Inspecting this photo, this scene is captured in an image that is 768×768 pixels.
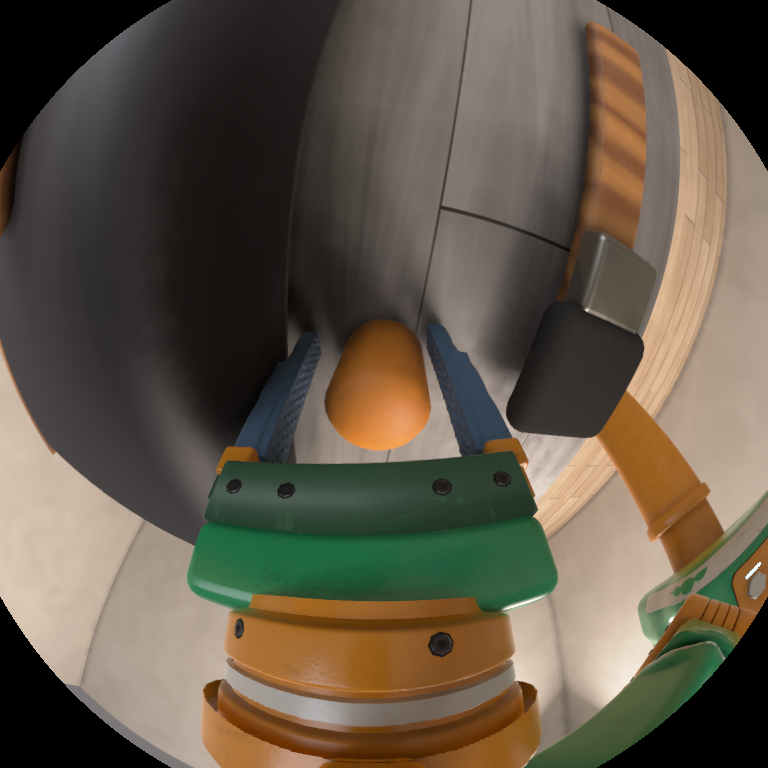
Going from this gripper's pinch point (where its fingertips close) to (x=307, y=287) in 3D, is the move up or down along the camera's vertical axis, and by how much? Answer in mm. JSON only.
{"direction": "up", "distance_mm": 32}

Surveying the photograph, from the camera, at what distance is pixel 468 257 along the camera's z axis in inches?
5.41

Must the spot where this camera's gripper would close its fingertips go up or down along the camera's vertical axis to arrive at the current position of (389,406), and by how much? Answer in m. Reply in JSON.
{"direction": "down", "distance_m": 0.038}

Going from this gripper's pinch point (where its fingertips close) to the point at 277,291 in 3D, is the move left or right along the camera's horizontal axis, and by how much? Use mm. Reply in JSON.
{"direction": "left", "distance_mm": 43}

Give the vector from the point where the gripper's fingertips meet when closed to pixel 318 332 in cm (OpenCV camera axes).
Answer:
(-3.6, -0.6, 0.3)

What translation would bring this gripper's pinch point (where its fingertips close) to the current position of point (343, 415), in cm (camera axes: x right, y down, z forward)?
(-1.1, 4.3, -4.6)

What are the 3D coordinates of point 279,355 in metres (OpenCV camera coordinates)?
(-0.056, -0.015, 0.133)

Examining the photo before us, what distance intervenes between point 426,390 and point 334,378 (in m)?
0.042

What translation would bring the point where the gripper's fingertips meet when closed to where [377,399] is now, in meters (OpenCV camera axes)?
(0.004, 0.035, -0.053)

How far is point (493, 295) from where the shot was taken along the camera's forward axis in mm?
148

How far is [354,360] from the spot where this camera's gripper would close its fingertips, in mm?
50

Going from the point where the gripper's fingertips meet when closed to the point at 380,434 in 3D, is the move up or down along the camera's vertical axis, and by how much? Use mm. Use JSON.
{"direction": "down", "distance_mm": 52}

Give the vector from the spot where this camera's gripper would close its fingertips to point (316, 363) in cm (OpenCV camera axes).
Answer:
(-3.3, 1.6, -1.2)

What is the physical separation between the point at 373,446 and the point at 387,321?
0.076 m

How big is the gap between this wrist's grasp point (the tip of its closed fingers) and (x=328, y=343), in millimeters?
31

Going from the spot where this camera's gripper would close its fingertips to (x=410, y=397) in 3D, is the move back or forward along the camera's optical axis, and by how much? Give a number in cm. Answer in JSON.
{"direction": "back", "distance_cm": 5.2}

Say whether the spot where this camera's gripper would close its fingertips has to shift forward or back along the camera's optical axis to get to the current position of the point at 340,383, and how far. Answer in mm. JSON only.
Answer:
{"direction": "back", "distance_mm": 51}

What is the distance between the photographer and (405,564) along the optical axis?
0.137 feet

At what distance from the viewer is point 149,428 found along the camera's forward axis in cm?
6.4

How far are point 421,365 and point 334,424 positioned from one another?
5.3 cm
